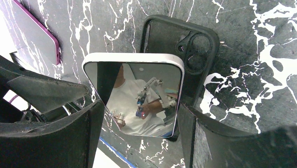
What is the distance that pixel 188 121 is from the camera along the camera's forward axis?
11.0cm

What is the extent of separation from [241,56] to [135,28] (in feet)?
0.364

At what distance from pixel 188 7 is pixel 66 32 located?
0.221 metres

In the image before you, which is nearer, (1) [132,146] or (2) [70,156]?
(2) [70,156]

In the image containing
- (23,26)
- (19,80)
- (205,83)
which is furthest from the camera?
(23,26)

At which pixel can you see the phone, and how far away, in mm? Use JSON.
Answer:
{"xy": [139, 87], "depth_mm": 121}

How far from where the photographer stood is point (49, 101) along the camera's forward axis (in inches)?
8.03

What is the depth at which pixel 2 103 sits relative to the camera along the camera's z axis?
0.180m

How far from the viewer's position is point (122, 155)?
351 mm

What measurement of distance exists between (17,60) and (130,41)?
0.575 m

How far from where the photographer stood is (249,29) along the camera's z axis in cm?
11.2

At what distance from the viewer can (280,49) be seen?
10.6 cm

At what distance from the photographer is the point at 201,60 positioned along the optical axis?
14.3 cm

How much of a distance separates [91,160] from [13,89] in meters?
0.149

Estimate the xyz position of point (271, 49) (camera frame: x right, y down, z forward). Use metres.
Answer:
(0.089, -0.026, 0.109)

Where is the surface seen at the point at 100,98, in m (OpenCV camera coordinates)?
(-0.044, 0.012, 0.138)

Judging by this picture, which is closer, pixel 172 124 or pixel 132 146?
pixel 172 124

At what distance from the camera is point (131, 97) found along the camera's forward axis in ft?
0.440
